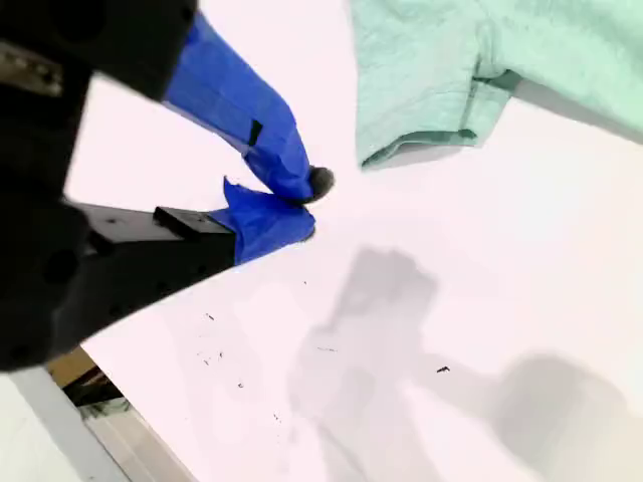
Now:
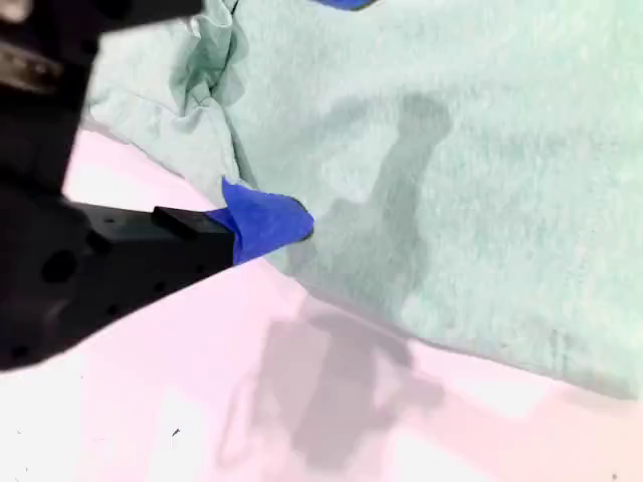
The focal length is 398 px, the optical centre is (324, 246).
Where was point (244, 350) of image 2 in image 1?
[584, 283]
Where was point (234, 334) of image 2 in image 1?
[569, 262]
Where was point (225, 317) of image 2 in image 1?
[555, 238]
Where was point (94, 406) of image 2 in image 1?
[320, 309]
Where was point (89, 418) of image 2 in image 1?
[313, 321]
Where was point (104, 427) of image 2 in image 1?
[337, 334]
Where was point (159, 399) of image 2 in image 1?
[427, 317]
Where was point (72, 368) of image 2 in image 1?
[281, 262]
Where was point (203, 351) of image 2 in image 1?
[509, 275]
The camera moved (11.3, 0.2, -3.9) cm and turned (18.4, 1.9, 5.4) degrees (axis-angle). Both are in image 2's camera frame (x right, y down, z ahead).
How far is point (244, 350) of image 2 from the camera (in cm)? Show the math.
In image 1: (584, 283)
Lens distortion: small
Without the rotation = (584, 283) rotated by (-18.4, -1.9, -5.4) degrees = (593, 392)
Disparity in x = 593 − 244 = 349 px
Pixels from centre = 593 − 324 = 269 px
Depth = (focal length × move right − pixels from centre × move ahead) ÷ disparity = (398 × 11.3 − 269 × (-3.9)) ÷ 349 = (4497.4 − (-1049.1)) ÷ 349 = 5546.5 ÷ 349 = 15.9 cm
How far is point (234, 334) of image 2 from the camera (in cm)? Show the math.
In image 1: (569, 262)
Lens distortion: small
Without the rotation = (569, 262) rotated by (-18.4, -1.9, -5.4) degrees = (571, 370)
Disparity in x = 571 − 234 = 337 px
Pixels from centre = 571 − 324 = 247 px
Depth = (focal length × move right − pixels from centre × move ahead) ÷ disparity = (398 × 11.3 − 247 × (-3.9)) ÷ 337 = (4497.4 − (-963.3)) ÷ 337 = 5460.7 ÷ 337 = 16.2 cm
